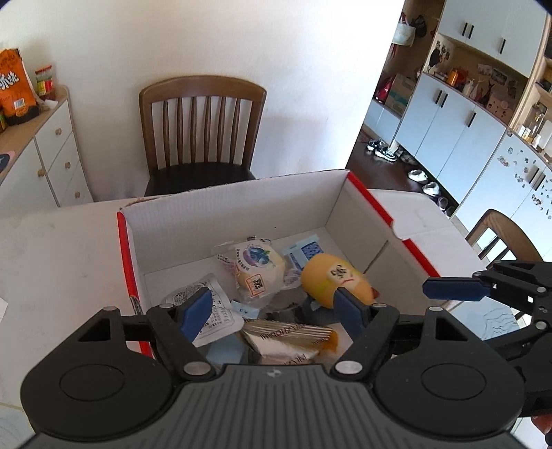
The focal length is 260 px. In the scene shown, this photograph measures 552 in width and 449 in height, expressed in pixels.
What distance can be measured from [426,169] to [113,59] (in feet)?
7.904

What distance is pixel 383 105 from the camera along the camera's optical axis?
2.323m

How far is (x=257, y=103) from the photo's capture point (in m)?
0.848

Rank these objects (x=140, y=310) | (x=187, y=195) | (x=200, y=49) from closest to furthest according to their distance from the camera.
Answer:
(x=140, y=310) < (x=187, y=195) < (x=200, y=49)

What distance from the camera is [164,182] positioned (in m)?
0.879

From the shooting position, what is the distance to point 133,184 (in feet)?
3.280

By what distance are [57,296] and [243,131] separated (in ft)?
2.854

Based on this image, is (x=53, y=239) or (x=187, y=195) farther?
(x=53, y=239)

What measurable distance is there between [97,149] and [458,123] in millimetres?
2395

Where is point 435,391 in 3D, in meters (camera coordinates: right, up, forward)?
(0.038, -0.038, 0.043)

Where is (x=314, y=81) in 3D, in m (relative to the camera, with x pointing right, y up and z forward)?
(0.167, 0.599, 0.918)

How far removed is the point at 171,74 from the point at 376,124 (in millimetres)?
2394

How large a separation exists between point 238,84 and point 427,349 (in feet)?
3.057

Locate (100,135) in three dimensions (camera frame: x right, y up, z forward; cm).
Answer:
(-66.5, 36.1, 77.9)

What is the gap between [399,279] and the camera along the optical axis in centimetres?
27.8

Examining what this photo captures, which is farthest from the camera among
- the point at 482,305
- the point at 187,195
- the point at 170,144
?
the point at 170,144

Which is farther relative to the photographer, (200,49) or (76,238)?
(200,49)

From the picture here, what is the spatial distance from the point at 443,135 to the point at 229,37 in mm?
1918

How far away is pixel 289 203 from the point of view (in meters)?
0.317

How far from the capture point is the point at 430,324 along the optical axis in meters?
0.075

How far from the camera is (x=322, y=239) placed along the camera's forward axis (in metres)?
0.378

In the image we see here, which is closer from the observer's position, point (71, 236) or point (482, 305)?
point (71, 236)

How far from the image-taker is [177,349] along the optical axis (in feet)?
0.223
